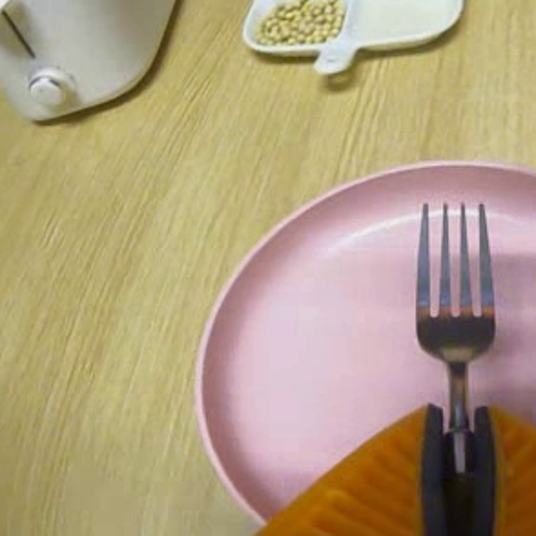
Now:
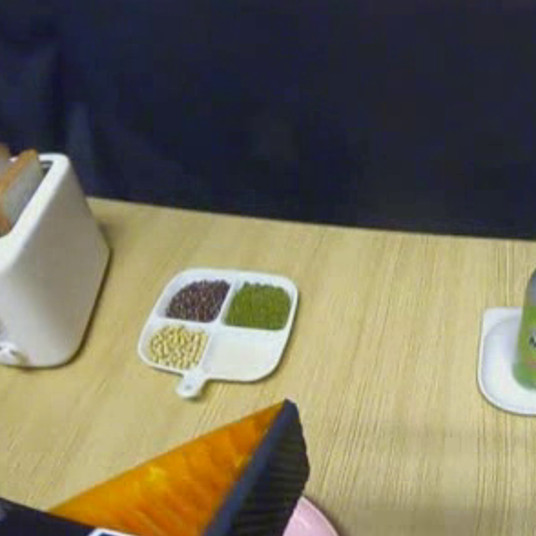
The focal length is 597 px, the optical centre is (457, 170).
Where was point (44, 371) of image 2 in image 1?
[102, 111]
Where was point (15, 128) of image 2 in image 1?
out of view
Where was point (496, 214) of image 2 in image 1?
out of view
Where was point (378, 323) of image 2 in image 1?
out of view
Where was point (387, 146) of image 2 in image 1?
out of view
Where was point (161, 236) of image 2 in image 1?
out of view
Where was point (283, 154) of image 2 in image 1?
out of view
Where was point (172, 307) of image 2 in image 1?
out of view
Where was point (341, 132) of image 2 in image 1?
out of view
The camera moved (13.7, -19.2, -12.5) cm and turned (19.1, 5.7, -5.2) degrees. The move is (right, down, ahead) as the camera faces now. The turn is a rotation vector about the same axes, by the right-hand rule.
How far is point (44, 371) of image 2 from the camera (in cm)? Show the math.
Same point in image 1: (102, 111)
Lens distortion: too large to triangulate
Depth by eye ≈ 47.2 cm
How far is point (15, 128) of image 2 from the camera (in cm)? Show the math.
Same point in image 1: out of view, so can't triangulate
Depth by eye ≈ 82.3 cm
